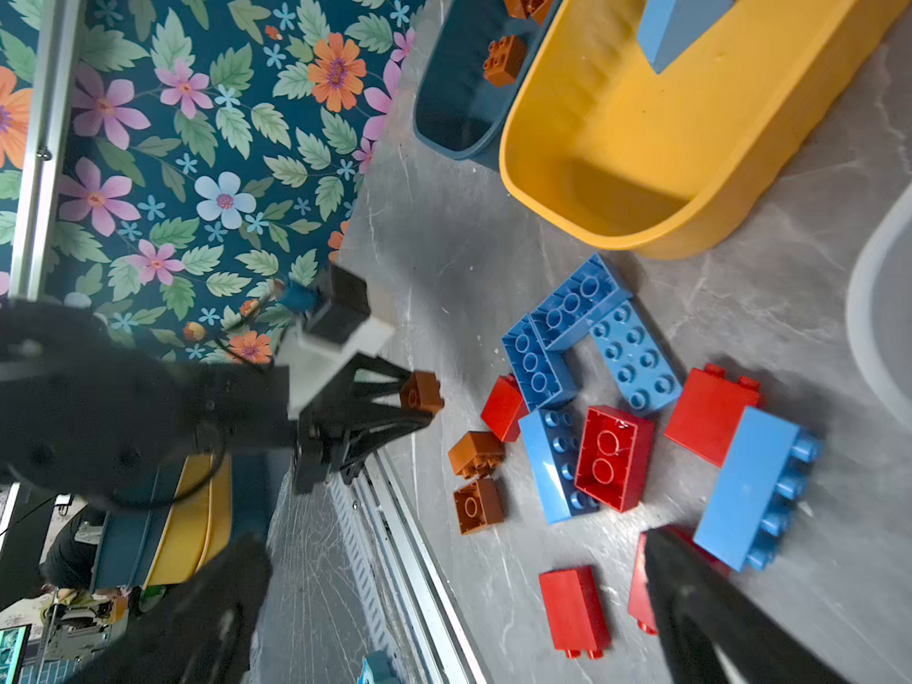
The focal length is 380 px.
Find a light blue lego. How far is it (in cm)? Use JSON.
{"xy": [763, 480], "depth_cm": 16.2}
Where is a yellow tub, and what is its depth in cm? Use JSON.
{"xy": [641, 158], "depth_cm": 25.8}
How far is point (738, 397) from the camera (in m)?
0.185
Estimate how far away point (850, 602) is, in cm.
15.7
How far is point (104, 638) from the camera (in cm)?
230.8
